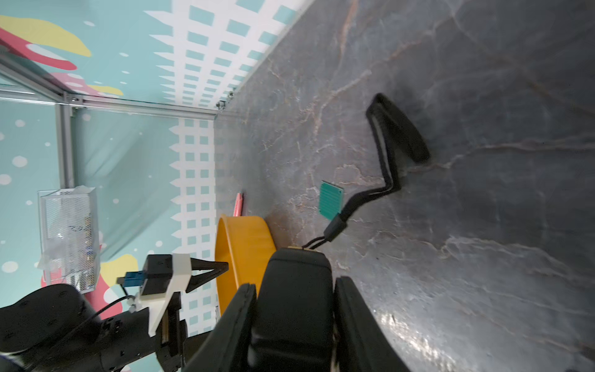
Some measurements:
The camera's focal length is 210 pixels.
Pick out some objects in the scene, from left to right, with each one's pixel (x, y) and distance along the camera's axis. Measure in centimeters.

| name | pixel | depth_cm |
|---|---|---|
| clear plastic container | [69, 237] | 53.0 |
| yellow bowl | [246, 243] | 27.2 |
| green square chip | [330, 199] | 18.8 |
| black wrist strap | [391, 129] | 13.3 |

